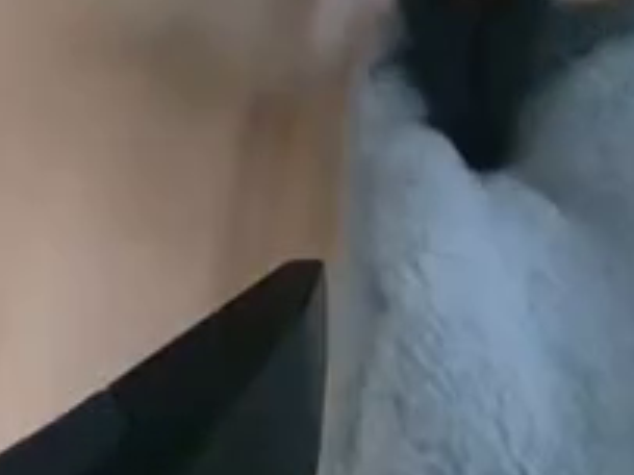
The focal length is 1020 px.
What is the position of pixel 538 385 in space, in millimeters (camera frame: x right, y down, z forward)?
(40, 26, 181)

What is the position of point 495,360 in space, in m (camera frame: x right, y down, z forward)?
(0.032, 0.022, 0.182)

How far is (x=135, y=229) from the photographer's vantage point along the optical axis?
0.205 metres

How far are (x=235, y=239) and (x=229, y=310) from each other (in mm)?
109

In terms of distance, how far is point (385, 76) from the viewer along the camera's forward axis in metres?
0.215

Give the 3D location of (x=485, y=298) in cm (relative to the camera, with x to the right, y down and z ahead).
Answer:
(3.2, 1.1, 18.8)

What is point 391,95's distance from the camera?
212 millimetres

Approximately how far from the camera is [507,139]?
0.205 metres

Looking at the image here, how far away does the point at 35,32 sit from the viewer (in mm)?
235

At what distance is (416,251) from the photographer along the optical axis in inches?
7.57

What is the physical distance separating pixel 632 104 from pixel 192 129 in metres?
0.093

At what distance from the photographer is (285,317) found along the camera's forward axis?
0.301ft

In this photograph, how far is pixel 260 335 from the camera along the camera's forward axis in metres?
0.088

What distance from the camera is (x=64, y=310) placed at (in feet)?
0.641
